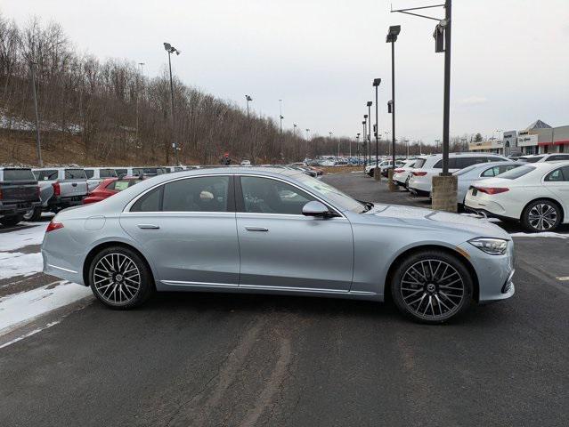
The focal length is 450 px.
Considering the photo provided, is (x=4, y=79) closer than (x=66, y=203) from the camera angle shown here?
No

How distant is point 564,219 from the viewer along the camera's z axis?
9469 millimetres

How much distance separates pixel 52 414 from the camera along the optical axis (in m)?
2.97

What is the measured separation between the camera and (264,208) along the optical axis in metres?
4.74

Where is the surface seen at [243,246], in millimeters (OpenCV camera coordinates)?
(-422, 344, 4633)

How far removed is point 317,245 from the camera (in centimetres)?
446

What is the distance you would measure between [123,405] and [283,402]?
1093mm

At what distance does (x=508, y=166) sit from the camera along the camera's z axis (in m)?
13.3

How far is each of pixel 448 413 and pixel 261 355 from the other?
1.55 m

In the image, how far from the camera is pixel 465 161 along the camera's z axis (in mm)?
15906

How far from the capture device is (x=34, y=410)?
304 centimetres

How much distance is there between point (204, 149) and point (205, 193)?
63.8 meters

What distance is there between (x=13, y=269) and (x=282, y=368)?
5530mm

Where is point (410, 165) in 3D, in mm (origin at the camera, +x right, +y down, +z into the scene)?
(6404, -2458, 22797)

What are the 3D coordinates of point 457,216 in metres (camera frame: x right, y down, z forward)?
(1.96, 0.04, 5.09)

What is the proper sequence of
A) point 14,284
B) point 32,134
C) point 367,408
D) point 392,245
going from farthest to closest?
point 32,134 → point 14,284 → point 392,245 → point 367,408

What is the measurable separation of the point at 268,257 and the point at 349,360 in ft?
4.51

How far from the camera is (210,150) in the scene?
226 ft

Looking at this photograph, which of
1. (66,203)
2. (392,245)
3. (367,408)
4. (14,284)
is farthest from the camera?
(66,203)

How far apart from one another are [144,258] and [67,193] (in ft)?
39.5

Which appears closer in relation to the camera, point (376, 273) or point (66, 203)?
point (376, 273)

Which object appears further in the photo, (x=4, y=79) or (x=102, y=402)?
(x=4, y=79)

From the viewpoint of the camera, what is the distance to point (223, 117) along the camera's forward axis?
75.2m
